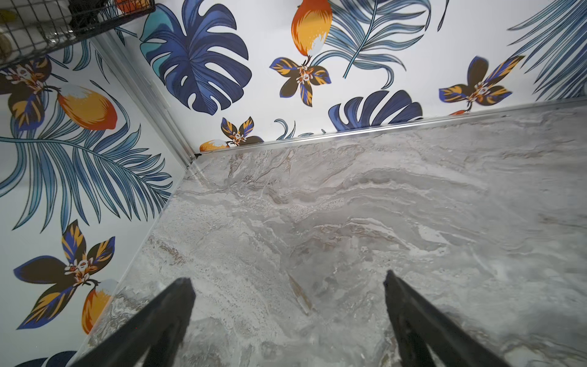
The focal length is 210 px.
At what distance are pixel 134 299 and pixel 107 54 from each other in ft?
1.292

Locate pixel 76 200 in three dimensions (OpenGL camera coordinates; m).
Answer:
(-0.322, -0.038, -0.311)

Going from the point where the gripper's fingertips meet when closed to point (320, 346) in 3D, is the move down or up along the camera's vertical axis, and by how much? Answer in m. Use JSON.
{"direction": "down", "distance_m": 0.122}

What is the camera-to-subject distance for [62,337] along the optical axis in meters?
0.274

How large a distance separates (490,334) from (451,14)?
42.0 cm

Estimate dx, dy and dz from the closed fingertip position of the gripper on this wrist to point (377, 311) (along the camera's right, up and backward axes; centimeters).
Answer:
(9.8, -9.3, -13.4)

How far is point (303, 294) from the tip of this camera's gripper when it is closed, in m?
0.187

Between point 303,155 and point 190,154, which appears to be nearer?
point 303,155

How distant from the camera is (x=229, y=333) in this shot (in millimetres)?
246

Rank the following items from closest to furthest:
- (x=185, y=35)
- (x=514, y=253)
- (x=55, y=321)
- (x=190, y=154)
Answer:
(x=514, y=253)
(x=55, y=321)
(x=185, y=35)
(x=190, y=154)

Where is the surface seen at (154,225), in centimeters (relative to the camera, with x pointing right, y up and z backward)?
(-26.6, -9.6, -40.6)

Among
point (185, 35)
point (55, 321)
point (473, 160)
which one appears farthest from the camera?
point (185, 35)

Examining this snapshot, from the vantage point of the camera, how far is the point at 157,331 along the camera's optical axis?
7.4 cm

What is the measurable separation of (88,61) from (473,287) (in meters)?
0.628

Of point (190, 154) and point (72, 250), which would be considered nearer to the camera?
point (72, 250)

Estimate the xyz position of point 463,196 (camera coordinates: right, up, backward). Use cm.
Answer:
(25.3, -3.1, -29.7)

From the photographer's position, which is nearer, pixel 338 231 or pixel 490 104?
pixel 338 231

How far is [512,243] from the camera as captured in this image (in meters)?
0.244

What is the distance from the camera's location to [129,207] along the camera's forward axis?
1.259ft

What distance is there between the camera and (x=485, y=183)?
30.3cm

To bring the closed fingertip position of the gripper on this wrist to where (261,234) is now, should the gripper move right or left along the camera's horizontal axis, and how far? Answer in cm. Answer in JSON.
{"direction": "left", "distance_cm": 4.4}

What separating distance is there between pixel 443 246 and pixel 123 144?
543mm

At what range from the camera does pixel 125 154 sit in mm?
389

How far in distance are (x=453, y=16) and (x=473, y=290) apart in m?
0.386

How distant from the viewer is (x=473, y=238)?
0.846ft

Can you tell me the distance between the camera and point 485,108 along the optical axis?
1.382 ft

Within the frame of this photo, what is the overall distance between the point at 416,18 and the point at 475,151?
0.232 metres
